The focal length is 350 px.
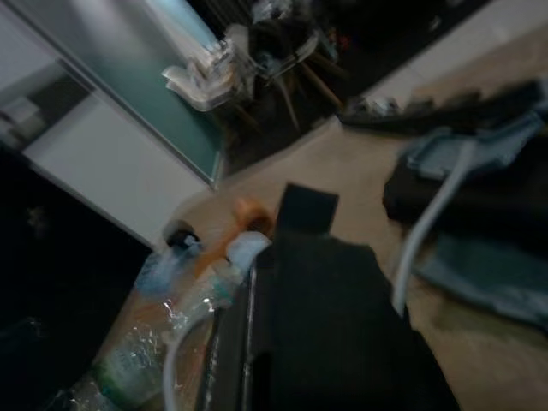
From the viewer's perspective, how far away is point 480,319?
7.43 inches

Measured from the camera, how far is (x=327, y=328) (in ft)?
0.23

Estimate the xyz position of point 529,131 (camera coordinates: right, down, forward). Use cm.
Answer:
(13.3, -3.6, 18.0)

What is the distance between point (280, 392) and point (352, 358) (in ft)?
0.05

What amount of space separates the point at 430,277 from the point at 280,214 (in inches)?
4.93

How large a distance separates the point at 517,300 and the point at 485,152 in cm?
8.0

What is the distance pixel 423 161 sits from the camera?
235 millimetres

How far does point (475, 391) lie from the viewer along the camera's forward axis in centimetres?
17.2

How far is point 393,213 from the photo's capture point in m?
0.24

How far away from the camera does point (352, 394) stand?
66 millimetres

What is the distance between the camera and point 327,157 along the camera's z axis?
45.2cm

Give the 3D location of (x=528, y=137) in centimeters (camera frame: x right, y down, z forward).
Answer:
(13.4, -3.3, 18.1)

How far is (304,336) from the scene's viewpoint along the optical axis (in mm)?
71

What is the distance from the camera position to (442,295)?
214 millimetres

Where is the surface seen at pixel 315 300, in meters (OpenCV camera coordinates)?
(0.009, 0.021, 0.073)

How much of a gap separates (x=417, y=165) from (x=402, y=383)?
0.19 metres
